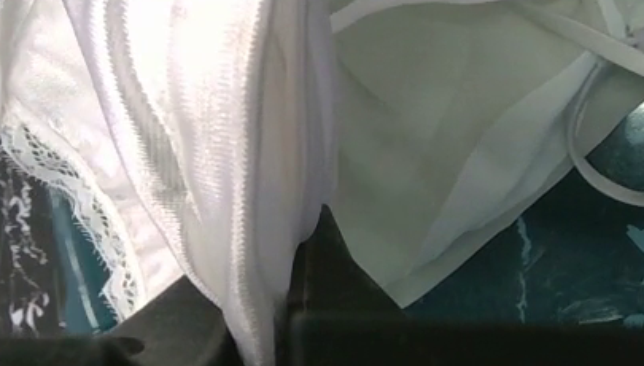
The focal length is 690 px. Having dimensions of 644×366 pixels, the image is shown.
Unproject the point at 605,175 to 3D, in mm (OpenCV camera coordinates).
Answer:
(90, -2, 219)

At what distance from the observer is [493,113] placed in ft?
0.650

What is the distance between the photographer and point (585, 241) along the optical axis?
224mm

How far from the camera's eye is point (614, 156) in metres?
0.217

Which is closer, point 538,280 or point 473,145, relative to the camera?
point 473,145

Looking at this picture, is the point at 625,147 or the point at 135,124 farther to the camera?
the point at 625,147

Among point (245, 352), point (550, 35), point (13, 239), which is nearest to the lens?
point (245, 352)

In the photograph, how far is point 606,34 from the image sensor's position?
0.588ft

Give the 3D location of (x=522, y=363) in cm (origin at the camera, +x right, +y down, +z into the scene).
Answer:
(1.0, 0.9, 3.4)

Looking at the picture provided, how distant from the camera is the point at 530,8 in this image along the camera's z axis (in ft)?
0.608

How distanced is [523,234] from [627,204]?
0.034 meters

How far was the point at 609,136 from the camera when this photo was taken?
217mm

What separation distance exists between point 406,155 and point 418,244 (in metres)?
0.028

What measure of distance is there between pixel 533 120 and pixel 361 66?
5.2cm

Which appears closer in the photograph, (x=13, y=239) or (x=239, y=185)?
(x=239, y=185)

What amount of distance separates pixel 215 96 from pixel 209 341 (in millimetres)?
29

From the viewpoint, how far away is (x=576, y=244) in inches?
8.87

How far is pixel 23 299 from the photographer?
356 millimetres

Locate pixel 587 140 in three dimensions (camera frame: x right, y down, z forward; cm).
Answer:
(8.2, -1.3, 21.3)

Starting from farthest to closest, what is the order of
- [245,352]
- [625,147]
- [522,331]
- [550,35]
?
1. [625,147]
2. [550,35]
3. [245,352]
4. [522,331]

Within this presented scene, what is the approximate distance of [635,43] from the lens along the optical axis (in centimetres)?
18.0

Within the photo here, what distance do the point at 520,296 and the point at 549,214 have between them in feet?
0.098

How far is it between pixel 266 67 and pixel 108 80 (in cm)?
2.9
